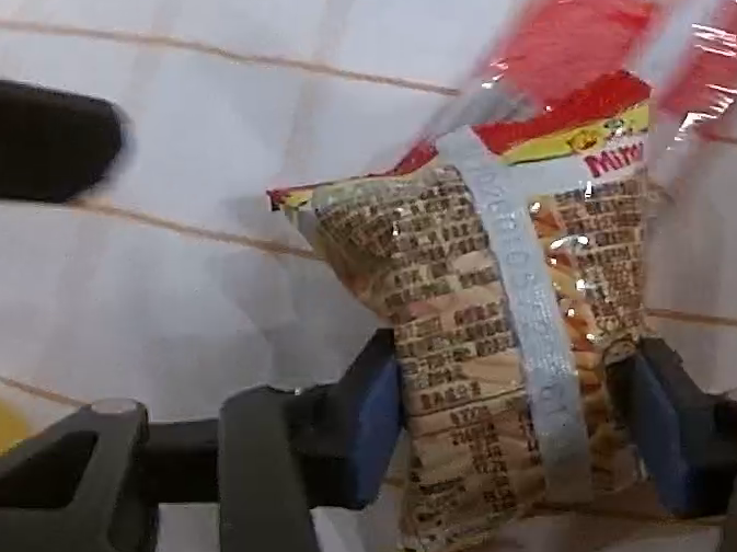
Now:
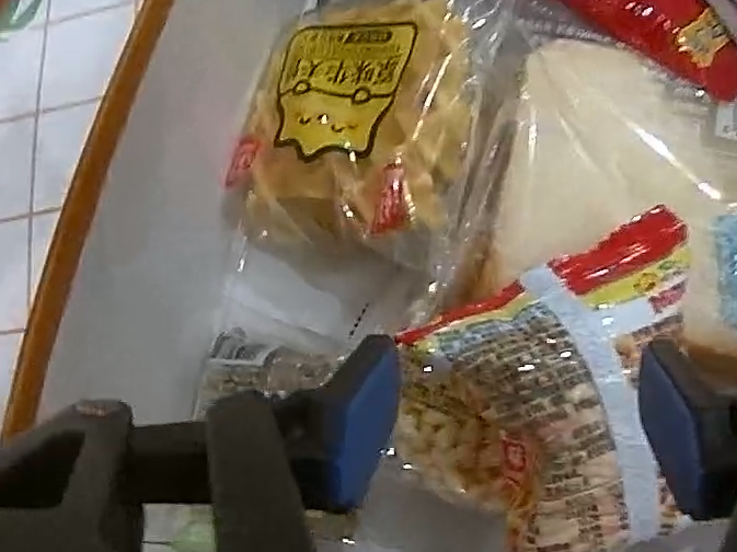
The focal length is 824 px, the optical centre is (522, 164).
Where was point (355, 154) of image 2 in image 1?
out of view
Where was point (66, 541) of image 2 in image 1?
on the gripper
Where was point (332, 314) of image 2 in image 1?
out of view
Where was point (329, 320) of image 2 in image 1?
out of view
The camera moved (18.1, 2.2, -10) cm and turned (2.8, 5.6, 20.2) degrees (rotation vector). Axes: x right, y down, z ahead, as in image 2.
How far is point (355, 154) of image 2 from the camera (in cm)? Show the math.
Same point in image 1: out of view, so can't triangulate
Estimated depth: about 24.9 cm
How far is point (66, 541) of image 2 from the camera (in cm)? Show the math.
Same point in image 1: it moves with the camera, so can't triangulate
Estimated depth: about 5.6 cm
